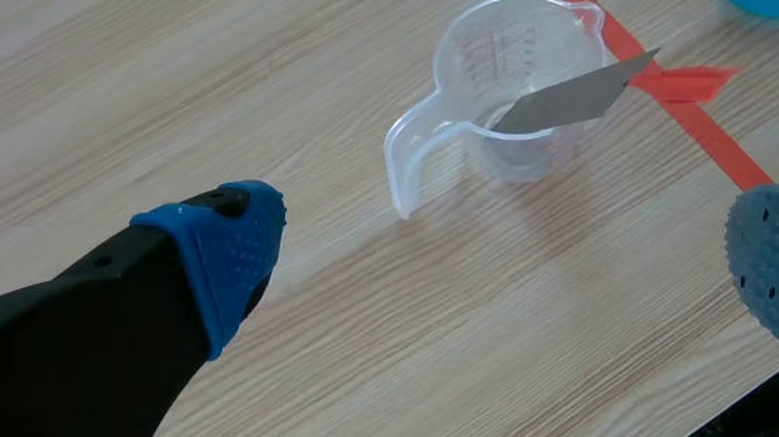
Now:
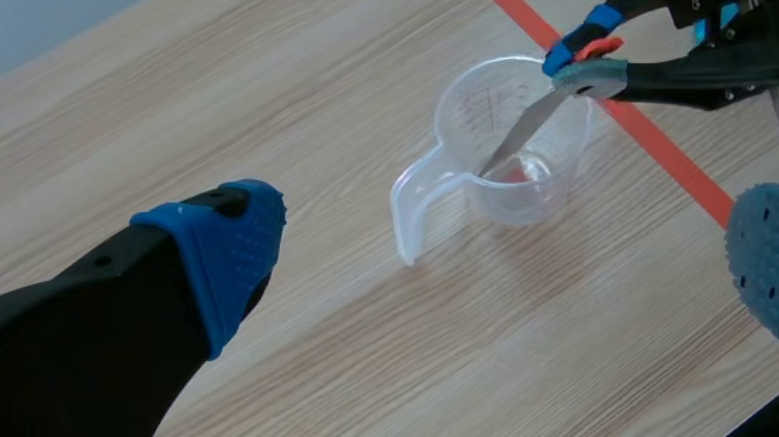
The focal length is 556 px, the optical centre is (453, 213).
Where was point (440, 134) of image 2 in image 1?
[439, 80]
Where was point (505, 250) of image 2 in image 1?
[506, 206]
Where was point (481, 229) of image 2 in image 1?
[481, 183]
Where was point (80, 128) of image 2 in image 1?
[59, 67]
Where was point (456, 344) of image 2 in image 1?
[451, 304]
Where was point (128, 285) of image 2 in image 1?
on the gripper
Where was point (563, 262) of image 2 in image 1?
[566, 220]
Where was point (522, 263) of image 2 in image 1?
[523, 220]
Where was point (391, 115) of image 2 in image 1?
[389, 60]
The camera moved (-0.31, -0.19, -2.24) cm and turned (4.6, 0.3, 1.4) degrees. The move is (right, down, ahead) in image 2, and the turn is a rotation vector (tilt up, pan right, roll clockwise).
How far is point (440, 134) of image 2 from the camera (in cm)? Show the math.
Same point in image 1: (439, 80)
Lens distortion: small
Without the rotation = (439, 80) rotated by (-4.6, -0.3, -1.4) degrees = (434, 127)
Disparity in y = 127 − 134 = -7 px, too small to triangulate
Depth ≈ 33.5 cm
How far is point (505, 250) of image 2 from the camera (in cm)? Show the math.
Same point in image 1: (506, 206)
Lens distortion: small
Without the rotation = (506, 206) rotated by (-4.6, -0.3, -1.4) degrees = (504, 249)
Disparity in x = 504 − 505 = -1 px, too small to triangulate
Depth ≈ 38.7 cm
